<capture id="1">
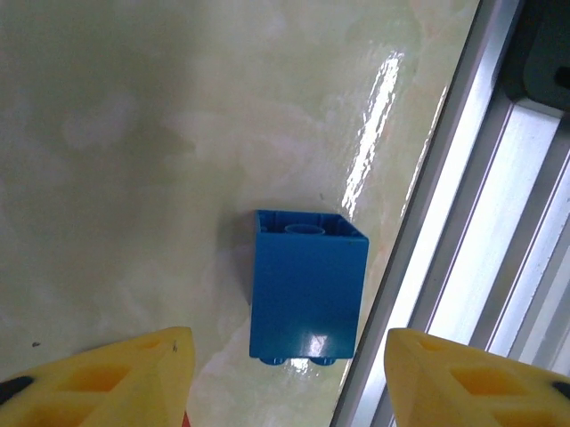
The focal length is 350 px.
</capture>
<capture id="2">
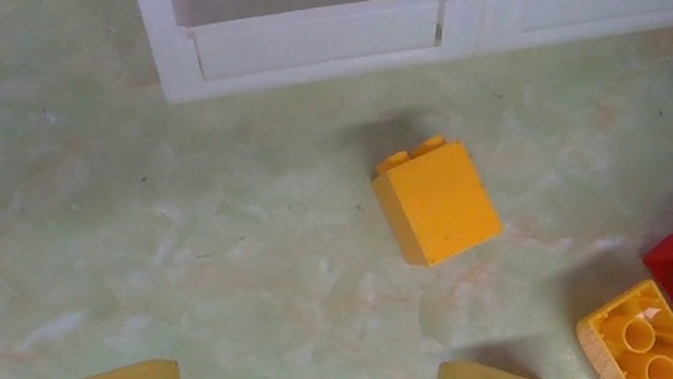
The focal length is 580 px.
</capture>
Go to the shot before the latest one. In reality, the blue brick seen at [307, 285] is 0.032 m wide.
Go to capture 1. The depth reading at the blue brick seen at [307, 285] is 0.100 m.
